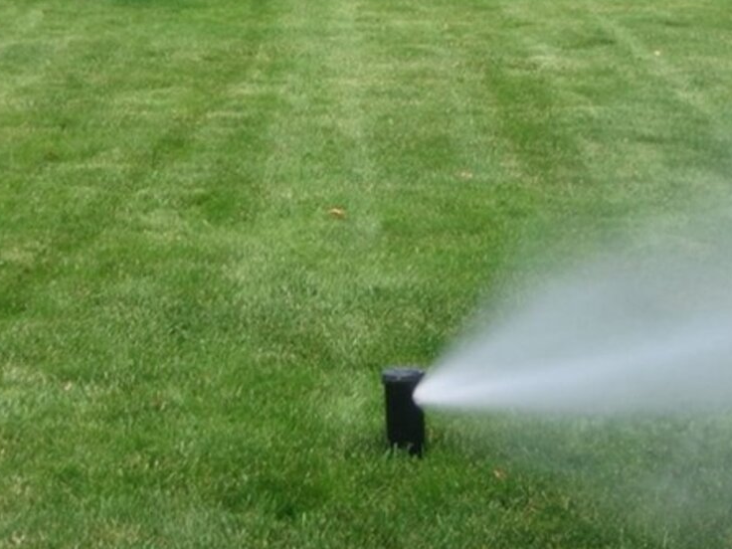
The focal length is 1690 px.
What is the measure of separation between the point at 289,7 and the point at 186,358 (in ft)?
28.5

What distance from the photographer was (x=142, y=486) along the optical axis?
194 inches

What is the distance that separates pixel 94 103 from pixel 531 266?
13.9 feet

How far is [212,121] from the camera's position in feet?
32.8

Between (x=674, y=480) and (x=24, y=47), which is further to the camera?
(x=24, y=47)

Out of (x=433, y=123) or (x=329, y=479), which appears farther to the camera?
(x=433, y=123)

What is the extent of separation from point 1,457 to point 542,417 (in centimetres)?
172

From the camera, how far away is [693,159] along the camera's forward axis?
30.3 ft

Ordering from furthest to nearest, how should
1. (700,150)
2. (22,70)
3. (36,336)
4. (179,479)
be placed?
(22,70), (700,150), (36,336), (179,479)

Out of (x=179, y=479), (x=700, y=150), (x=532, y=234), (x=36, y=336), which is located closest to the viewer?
(x=179, y=479)

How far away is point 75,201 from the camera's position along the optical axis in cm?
815

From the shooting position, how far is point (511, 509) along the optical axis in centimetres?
480

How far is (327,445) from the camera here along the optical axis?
5.26 meters

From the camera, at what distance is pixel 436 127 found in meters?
9.96

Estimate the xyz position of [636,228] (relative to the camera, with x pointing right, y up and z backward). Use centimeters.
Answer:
(126, 22, -786)

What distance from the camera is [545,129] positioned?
995cm

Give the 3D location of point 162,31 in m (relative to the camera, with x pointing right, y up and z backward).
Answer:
(-1.58, 1.89, -13.16)

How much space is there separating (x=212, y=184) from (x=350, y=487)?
3.84 meters

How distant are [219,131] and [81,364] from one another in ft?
13.0

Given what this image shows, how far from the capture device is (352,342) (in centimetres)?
623

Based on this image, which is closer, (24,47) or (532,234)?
(532,234)

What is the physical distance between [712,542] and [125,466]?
5.68 ft

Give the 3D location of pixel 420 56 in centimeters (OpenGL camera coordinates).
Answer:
(40, 160, -1236)
